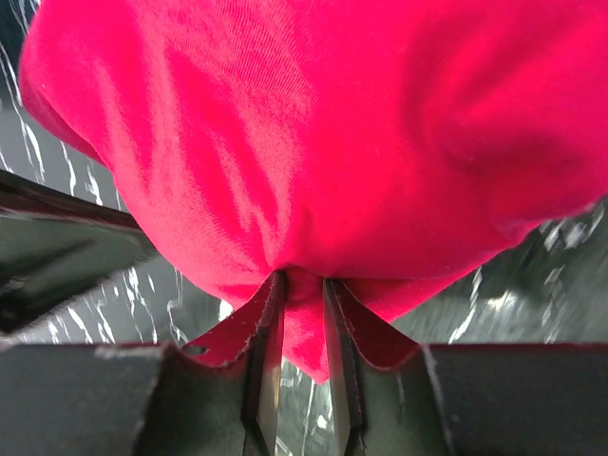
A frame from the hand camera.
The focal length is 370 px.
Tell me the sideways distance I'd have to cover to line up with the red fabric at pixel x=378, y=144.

I need to move sideways to line up with the red fabric at pixel x=378, y=144, and the move is 22 mm to the right.

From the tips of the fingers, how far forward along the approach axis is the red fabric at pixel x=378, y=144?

The axial distance from the jaws to the red fabric at pixel x=378, y=144 is 7 mm.

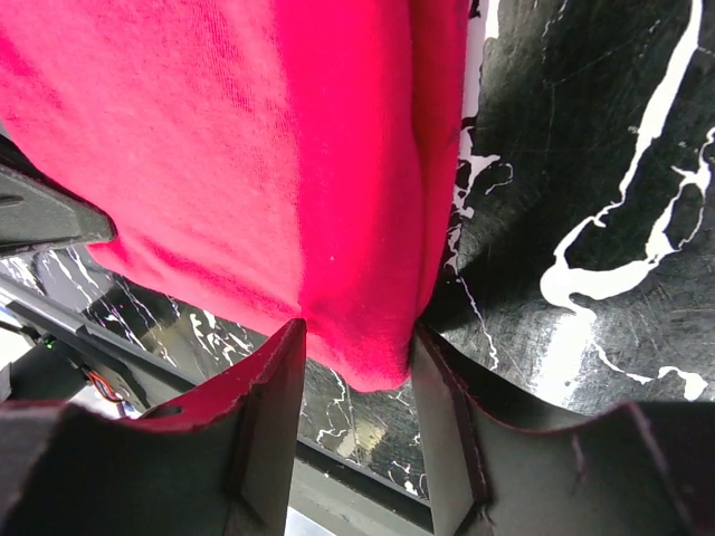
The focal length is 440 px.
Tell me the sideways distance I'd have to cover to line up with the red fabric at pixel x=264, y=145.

I need to move sideways to line up with the red fabric at pixel x=264, y=145, and the move is 24 mm to the left.

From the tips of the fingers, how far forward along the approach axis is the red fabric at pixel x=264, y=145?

The axial distance from the jaws to the red fabric at pixel x=264, y=145 is 19 mm.

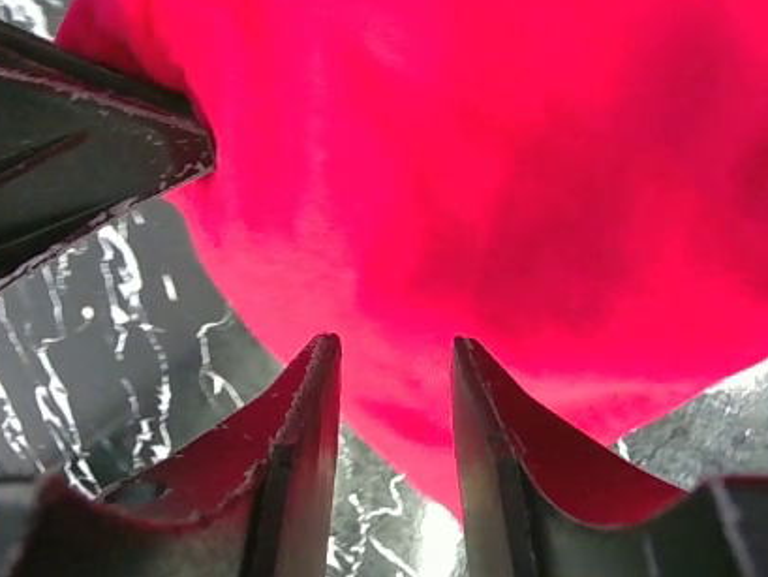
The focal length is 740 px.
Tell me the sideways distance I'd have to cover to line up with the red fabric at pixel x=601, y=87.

I need to move sideways to line up with the red fabric at pixel x=601, y=87, and the move is 41 mm to the right.

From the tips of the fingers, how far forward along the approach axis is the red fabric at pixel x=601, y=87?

The axial distance from the jaws to the red fabric at pixel x=601, y=87 is 37 mm.

